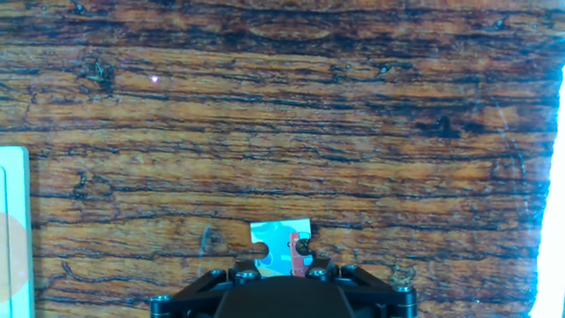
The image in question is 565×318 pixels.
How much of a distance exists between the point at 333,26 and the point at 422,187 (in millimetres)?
126

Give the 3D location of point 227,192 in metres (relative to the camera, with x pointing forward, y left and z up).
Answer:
(0.276, 0.041, -0.019)

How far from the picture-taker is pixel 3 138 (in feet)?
0.899

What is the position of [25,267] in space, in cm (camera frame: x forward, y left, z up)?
(27.4, 17.9, -7.0)

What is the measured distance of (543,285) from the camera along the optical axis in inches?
11.00

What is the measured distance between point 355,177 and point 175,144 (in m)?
0.126

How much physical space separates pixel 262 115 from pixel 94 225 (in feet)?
0.457

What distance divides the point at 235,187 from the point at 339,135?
0.264 feet

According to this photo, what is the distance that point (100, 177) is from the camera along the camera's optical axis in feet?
0.904

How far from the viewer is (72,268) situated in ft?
0.912

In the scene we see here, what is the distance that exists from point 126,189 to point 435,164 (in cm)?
21.4

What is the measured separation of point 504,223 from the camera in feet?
0.910

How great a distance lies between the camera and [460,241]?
278 mm

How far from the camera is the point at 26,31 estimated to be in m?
0.271

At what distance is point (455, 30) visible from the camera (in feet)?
0.892

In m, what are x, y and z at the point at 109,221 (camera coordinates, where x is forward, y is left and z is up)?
(0.277, 0.122, -0.039)

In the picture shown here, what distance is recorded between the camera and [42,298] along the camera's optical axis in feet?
0.914

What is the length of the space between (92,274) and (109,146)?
0.295 feet
